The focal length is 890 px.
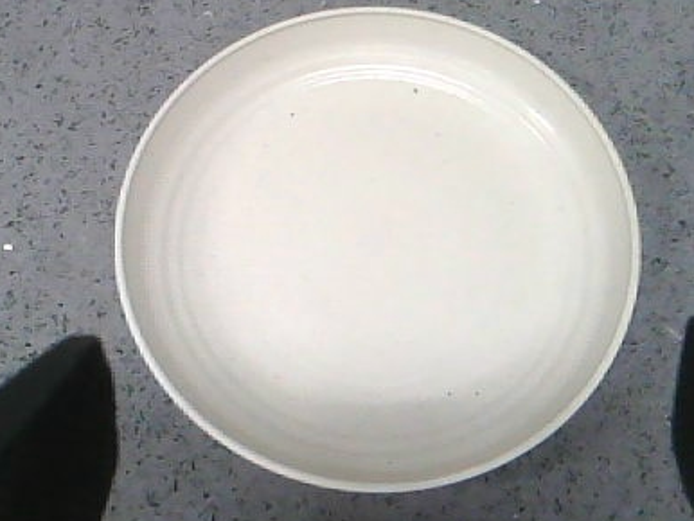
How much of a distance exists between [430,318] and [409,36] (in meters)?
0.122

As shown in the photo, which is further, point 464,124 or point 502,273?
point 464,124

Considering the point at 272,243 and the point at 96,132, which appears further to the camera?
the point at 96,132

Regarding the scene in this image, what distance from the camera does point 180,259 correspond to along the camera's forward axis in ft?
1.123

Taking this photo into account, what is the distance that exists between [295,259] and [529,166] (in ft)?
0.334

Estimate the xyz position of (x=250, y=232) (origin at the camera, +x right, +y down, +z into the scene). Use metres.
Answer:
(-0.037, -0.011, 0.350)

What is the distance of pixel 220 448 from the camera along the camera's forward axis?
1.078ft

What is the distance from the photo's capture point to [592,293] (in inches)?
13.11

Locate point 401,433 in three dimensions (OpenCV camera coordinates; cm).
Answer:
(1.9, 6.0, 32.0)

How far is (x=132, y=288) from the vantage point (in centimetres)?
32.6

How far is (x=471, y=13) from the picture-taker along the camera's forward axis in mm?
403

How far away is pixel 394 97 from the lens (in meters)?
0.373

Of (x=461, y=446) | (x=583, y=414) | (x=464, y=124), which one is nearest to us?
(x=461, y=446)

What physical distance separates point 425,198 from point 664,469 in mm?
132

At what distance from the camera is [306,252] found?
34.7 centimetres

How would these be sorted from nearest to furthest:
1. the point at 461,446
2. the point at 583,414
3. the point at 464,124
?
the point at 461,446 → the point at 583,414 → the point at 464,124

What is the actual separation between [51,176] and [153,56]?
6.9cm

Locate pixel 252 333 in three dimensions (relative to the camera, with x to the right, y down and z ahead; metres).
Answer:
(-0.034, 0.026, 0.335)

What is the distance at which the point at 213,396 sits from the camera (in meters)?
0.318

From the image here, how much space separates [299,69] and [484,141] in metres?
0.083

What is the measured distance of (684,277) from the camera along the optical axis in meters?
0.354

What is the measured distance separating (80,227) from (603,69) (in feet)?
0.767
